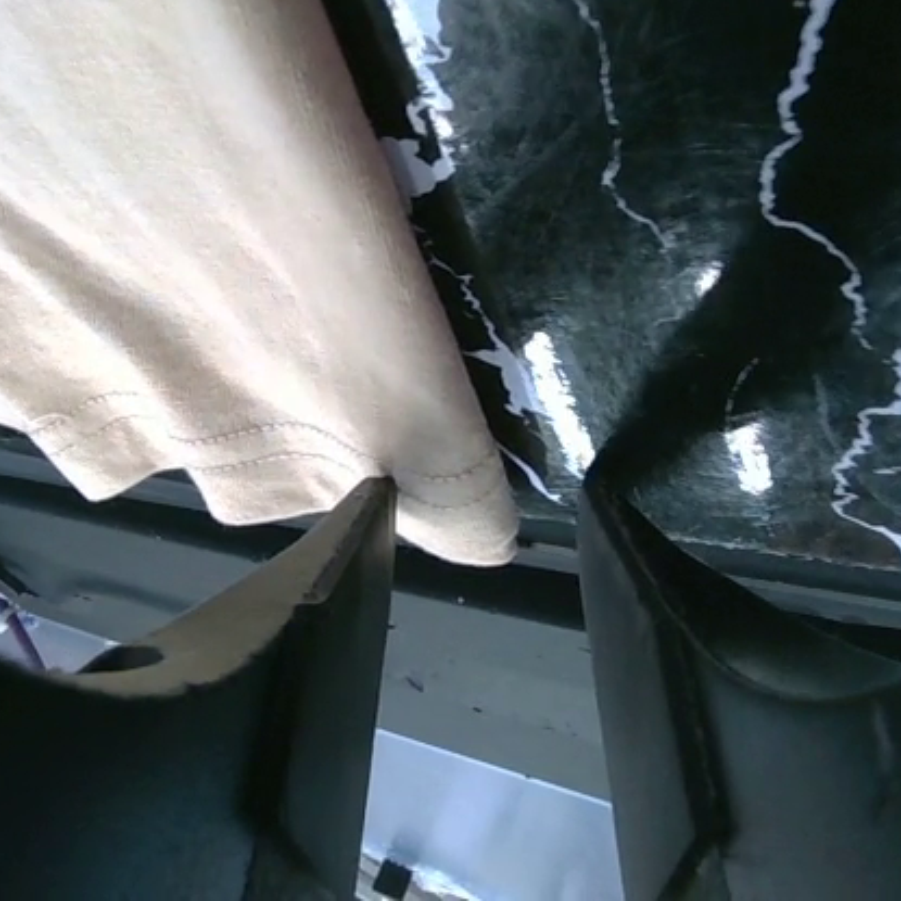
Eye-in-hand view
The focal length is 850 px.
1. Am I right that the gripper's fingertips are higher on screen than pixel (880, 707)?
yes
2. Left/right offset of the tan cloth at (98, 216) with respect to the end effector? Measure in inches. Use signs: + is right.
-2.4
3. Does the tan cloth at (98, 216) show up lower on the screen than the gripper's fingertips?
no
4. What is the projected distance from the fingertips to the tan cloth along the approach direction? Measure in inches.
1.1
